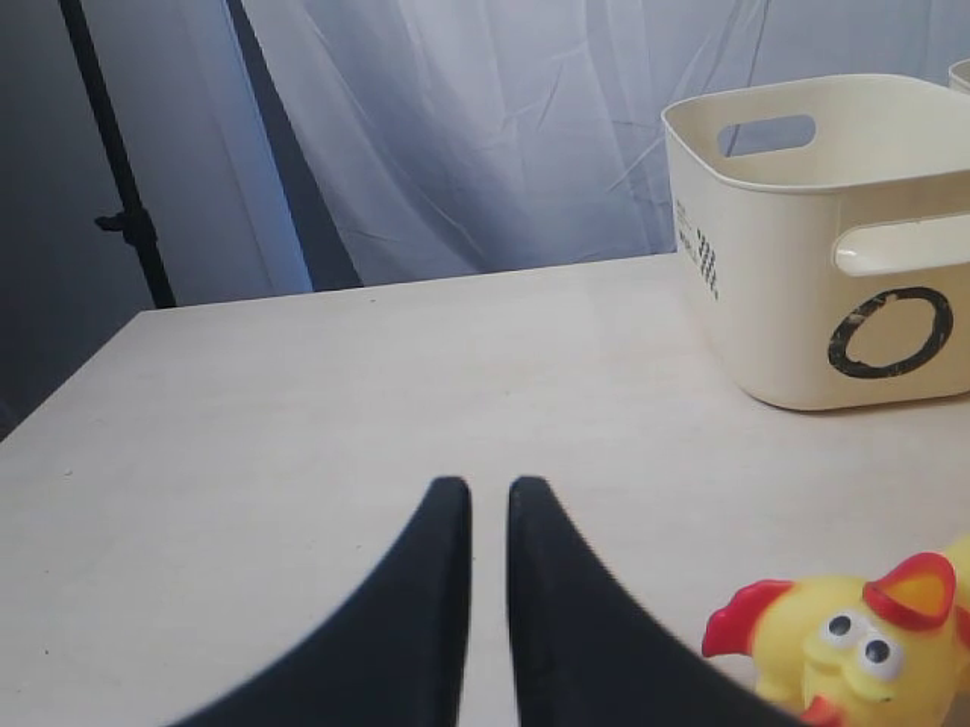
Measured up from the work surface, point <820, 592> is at six centimetres.
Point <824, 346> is five centimetres above the work surface.
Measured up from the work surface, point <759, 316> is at seven centimetres.
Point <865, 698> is six centimetres above the work surface.
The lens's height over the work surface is twenty-eight centimetres.
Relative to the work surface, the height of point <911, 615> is eight centimetres.
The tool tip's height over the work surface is nineteen centimetres.
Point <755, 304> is seven centimetres above the work surface.
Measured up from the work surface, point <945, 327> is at six centimetres.
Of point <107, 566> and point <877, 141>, point <877, 141> is higher.
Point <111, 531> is zero centimetres above the work surface.
